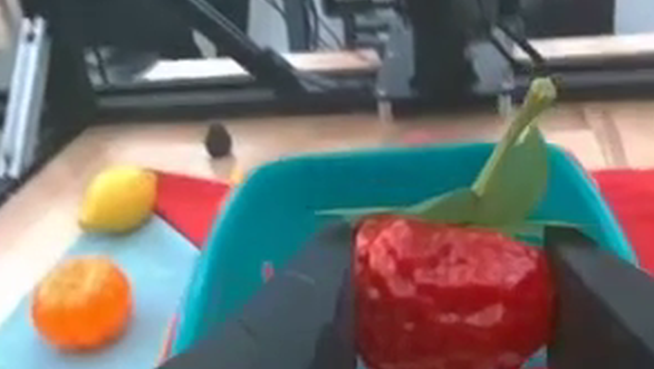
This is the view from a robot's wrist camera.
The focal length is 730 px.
* **range to the strawberry at [449, 300]:** 9.4 cm
* **real distance the strawberry at [449, 300] to pixel [570, 164]:** 25.0 cm
* **pixel [487, 3] distance from viewpoint:** 42.9 cm
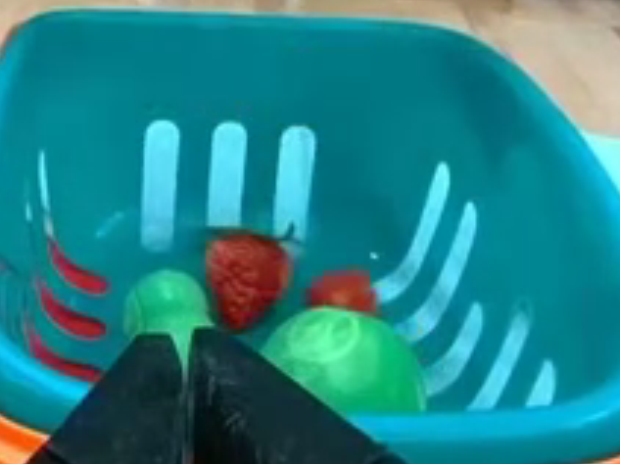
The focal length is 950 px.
* **range to the basket at [60, 342]:** 30.9 cm
* **real distance the basket at [60, 342] to pixel [33, 145]:** 6.7 cm
* **pixel [66, 201] distance from viewpoint:** 34.9 cm
